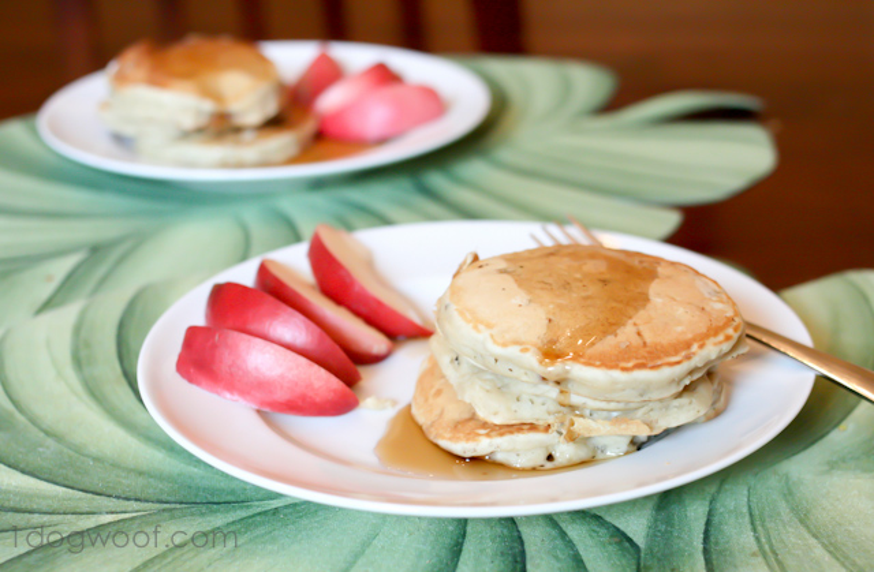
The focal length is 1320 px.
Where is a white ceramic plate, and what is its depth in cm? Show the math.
Position in the image: (357, 434)
Edges: (149, 402), (810, 385)
Span in the image = sqrt((810 - 149)^2 + (402 - 385)^2) = 661 px
Real span: about 20.1 cm
Depth = focal length * real span / span in the image = 1320 * 20.1 / 661 = 40.1 cm
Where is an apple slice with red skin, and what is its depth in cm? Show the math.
Position in the image: (260, 374)
Edges: (182, 348), (357, 404)
Span in the image = sqrt((357 - 182)^2 + (404 - 348)^2) = 184 px
Real span: about 5.9 cm
Depth = focal length * real span / span in the image = 1320 * 5.9 / 184 = 42.3 cm
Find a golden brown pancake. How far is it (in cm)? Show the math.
Position in the image: (571, 354)
Edges: (418, 381), (740, 324)
Span in the image = sqrt((740 - 418)^2 + (381 - 324)^2) = 327 px
Real span: about 9.8 cm
Depth = focal length * real span / span in the image = 1320 * 9.8 / 327 = 39.6 cm
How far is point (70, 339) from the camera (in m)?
0.483
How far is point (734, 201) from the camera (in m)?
0.585
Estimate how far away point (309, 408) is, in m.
0.425
